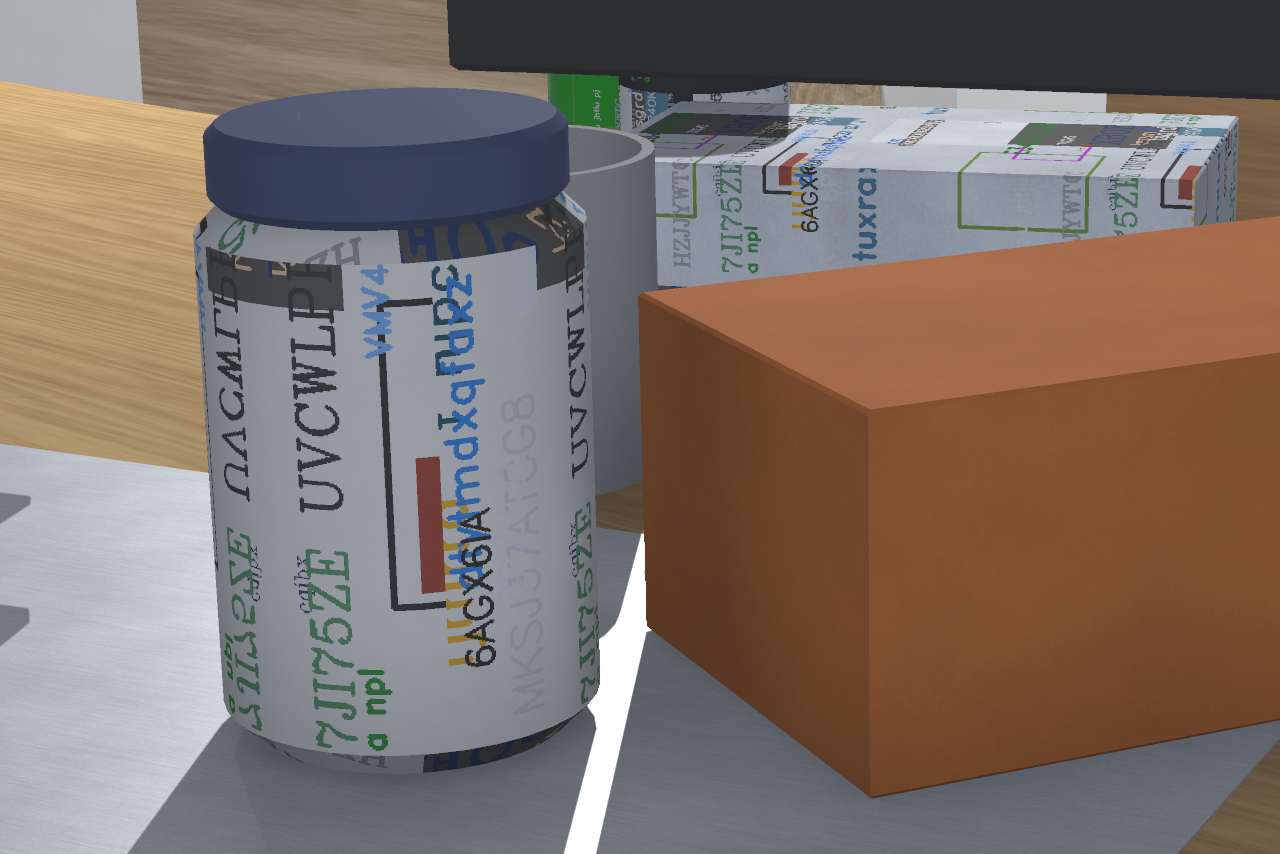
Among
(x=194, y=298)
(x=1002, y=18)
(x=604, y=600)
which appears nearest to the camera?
(x=1002, y=18)

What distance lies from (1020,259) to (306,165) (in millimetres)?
175

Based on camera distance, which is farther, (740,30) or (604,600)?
(604,600)

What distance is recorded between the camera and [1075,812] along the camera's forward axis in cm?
53.7

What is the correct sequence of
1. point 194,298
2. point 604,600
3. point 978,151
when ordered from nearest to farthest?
point 604,600 < point 978,151 < point 194,298

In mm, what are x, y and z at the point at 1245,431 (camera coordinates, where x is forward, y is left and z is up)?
(557, -111, -1)

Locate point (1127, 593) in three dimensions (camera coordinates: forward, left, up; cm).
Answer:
(55.5, -8.9, -3.1)

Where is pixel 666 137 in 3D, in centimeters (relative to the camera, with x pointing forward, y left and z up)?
(85.1, -0.7, 8.1)

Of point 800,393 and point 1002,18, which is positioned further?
point 800,393

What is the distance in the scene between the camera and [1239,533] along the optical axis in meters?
0.56

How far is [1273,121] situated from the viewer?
102.92 inches

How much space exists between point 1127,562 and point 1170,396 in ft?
0.10

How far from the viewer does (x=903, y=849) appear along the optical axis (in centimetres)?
52.3

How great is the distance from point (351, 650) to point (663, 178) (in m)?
0.29

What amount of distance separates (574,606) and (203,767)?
0.249 ft

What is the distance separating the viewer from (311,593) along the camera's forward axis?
54.9 centimetres

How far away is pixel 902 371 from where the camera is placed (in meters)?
0.55

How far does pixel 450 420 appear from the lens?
0.54 meters

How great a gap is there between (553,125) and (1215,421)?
0.13 metres

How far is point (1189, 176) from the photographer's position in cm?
77.8

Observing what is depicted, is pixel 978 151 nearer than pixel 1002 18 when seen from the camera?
No

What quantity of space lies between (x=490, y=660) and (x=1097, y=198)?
0.946 ft

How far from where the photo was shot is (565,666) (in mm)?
568
